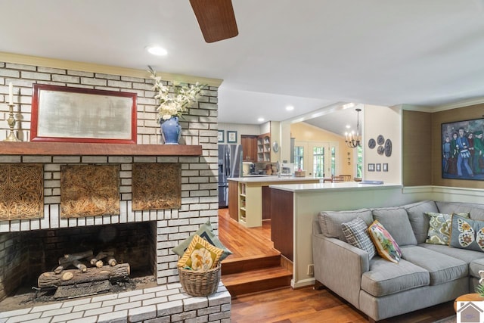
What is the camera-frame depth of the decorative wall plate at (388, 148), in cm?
386.1
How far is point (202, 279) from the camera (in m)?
2.125
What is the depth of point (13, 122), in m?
1.957
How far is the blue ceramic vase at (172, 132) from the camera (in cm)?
230.3
